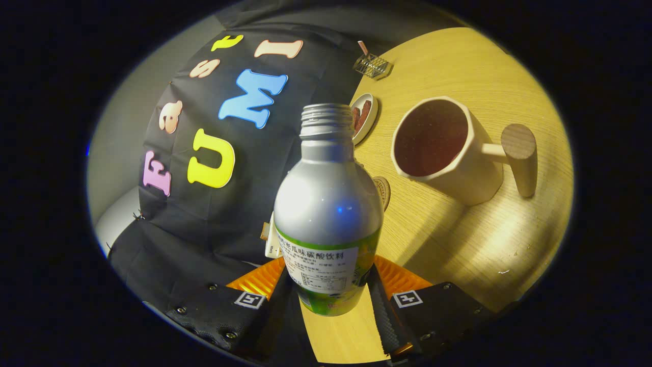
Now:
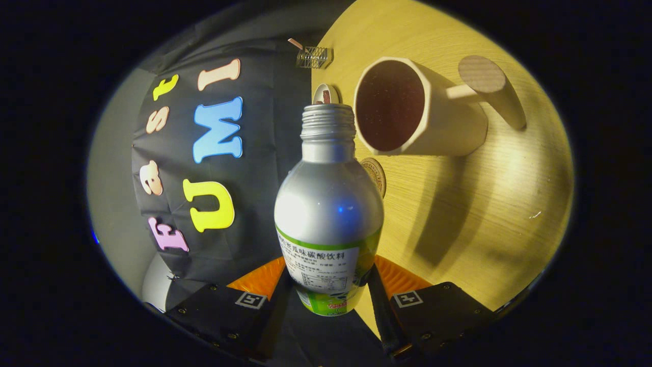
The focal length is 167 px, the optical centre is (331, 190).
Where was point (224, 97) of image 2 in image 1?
[273, 70]
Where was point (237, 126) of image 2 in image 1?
[271, 100]
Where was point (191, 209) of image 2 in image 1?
[192, 157]
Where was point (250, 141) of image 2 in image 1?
[276, 118]
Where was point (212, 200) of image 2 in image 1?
[216, 156]
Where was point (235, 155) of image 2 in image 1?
[257, 125]
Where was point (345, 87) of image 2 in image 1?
[388, 105]
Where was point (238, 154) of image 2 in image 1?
[260, 125]
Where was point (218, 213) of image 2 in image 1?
[215, 172]
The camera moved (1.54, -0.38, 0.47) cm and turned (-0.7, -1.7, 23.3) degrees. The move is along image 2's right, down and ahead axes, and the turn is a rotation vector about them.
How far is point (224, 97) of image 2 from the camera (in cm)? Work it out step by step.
Match in image 1: (273, 70)
Lens distortion: too large to triangulate
Depth by eye ≈ 54.9 cm
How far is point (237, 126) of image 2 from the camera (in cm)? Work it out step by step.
Match in image 1: (271, 100)
Lens distortion: too large to triangulate
Depth by eye ≈ 61.1 cm
